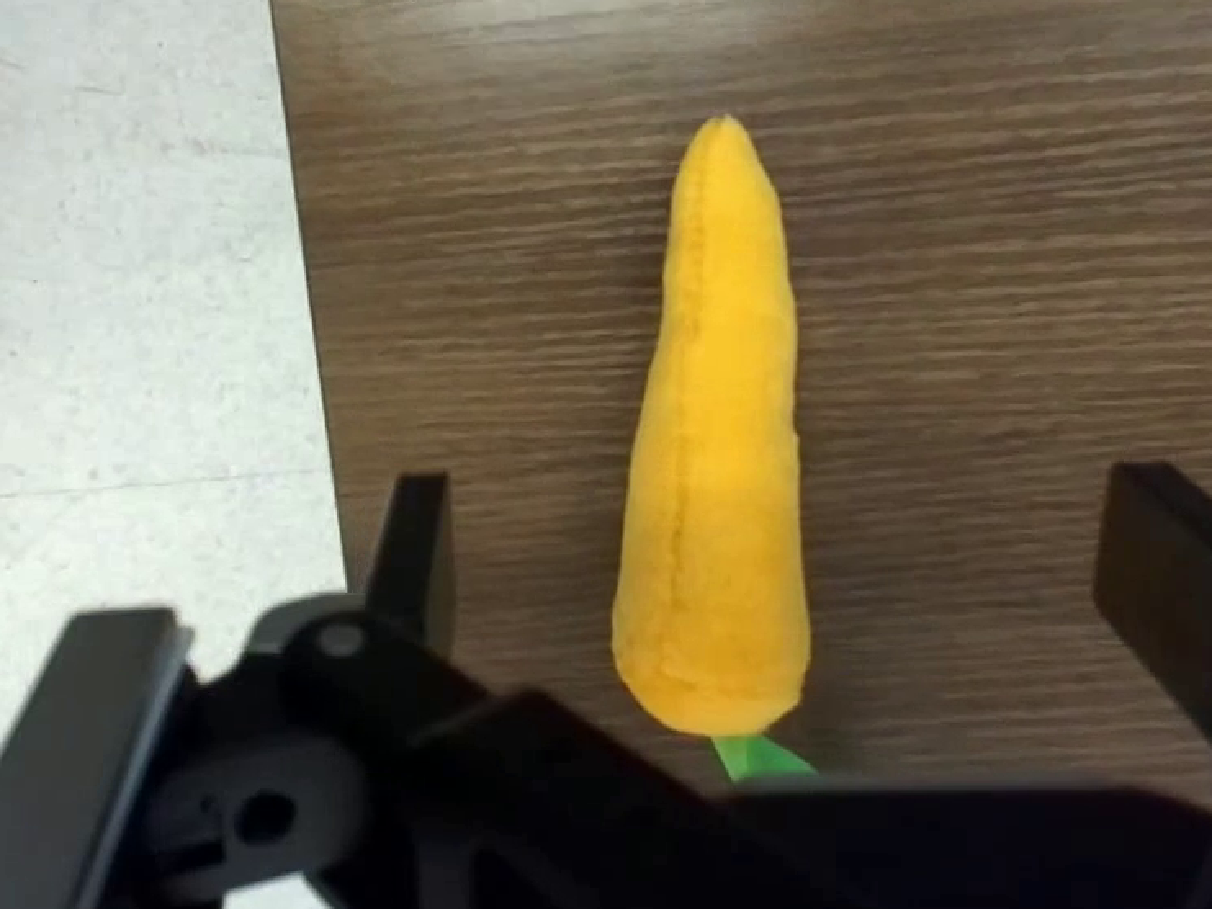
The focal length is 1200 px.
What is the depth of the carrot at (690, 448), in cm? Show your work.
True span ≈ 2.9 cm
Endpoints: (631, 449), (798, 447)
Span in pixels = √((798 − 631)² + (449 − 447)²) = 167 px
Depth = focal length × true span ÷ span in pixels = 1200 × 2.9 ÷ 167 = 20.8 cm
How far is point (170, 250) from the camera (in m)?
0.983
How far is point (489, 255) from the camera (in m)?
0.251
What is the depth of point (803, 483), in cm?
25.0
